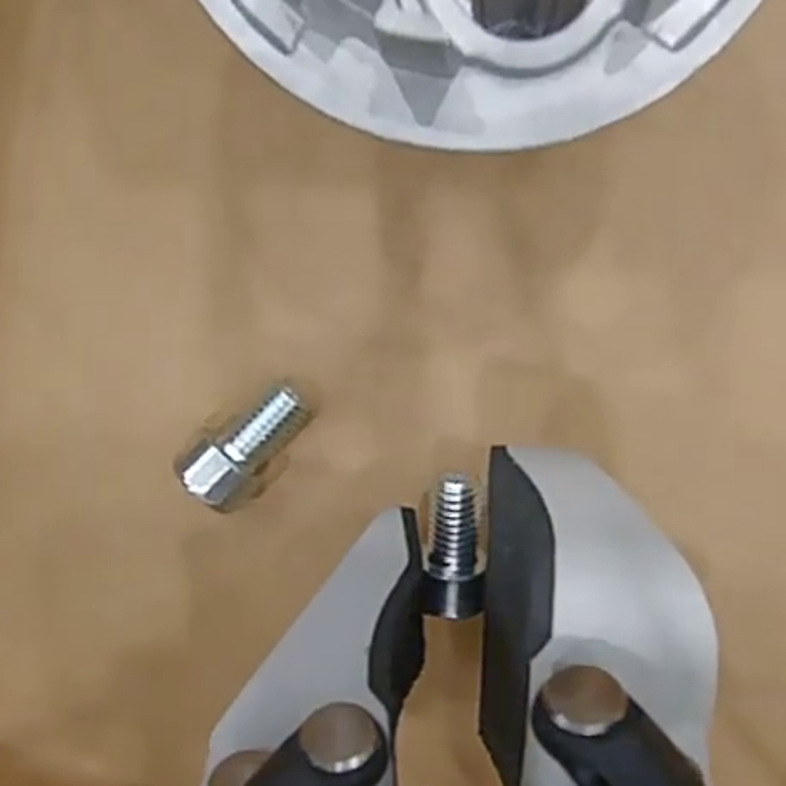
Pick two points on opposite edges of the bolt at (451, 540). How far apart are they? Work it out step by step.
Actual size ≈ 2.1 cm
Opposite edges: (451, 472), (451, 620)
Size in pixels = 620 − 472 = 148 px
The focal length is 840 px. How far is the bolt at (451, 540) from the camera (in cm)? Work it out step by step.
Depth = focal length × actual size ÷ size in pixels = 840 × 2.1 ÷ 148 = 11.9 cm
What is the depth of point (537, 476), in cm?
11.3
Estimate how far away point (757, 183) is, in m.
0.134
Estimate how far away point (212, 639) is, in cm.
15.6
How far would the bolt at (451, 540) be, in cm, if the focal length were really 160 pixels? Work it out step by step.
Depth = focal length × actual size ÷ size in pixels = 160 × 2.1 ÷ 148 = 2.3 cm
